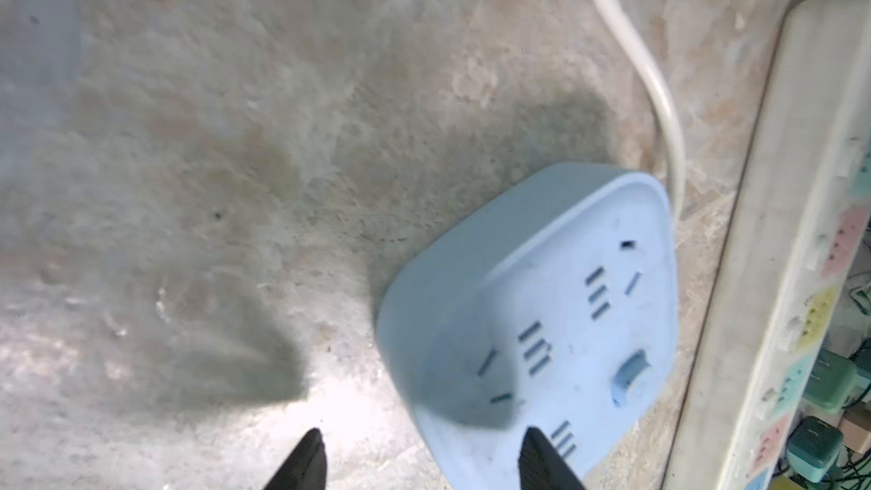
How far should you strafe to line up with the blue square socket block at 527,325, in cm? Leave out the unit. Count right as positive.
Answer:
+2.7
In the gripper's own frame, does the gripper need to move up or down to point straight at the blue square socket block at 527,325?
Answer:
up
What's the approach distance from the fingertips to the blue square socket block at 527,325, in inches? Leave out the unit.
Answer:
0.4
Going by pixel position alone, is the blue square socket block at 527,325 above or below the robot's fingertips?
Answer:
above
